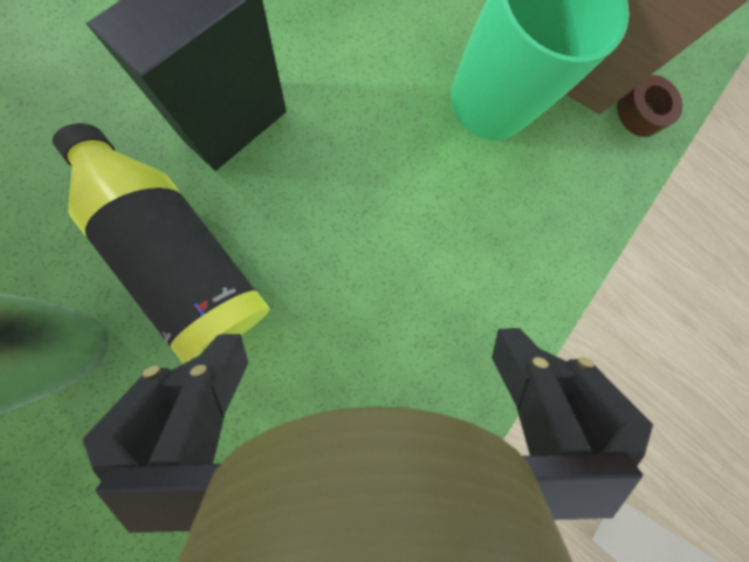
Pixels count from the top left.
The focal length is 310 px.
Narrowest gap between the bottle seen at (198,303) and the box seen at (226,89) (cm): 2.9 cm
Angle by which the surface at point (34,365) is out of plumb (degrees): 2°
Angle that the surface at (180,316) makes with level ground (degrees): 13°
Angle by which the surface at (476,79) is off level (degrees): 86°
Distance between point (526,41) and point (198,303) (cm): 26.2 cm
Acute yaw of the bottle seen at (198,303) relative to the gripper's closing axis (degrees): 53°
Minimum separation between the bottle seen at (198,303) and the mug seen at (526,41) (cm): 23.3 cm
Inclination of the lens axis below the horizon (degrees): 80°
